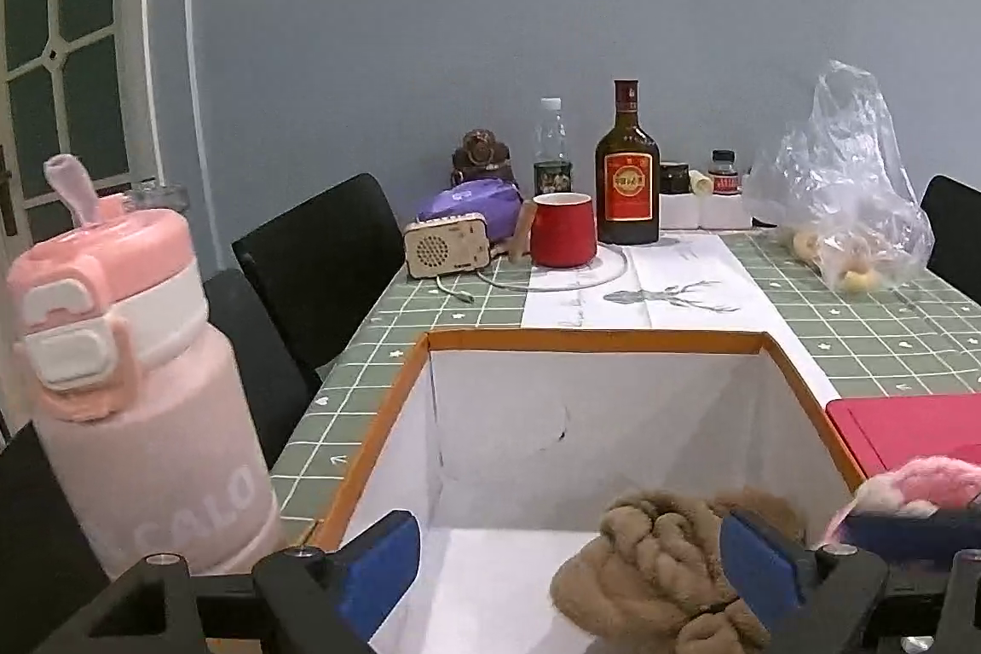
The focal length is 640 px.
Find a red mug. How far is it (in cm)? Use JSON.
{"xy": [563, 240], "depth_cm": 82.3}
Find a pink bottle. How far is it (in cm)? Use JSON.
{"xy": [141, 420], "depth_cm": 14.6}
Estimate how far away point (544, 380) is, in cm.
38.1
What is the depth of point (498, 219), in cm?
84.0
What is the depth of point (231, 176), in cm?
101.9
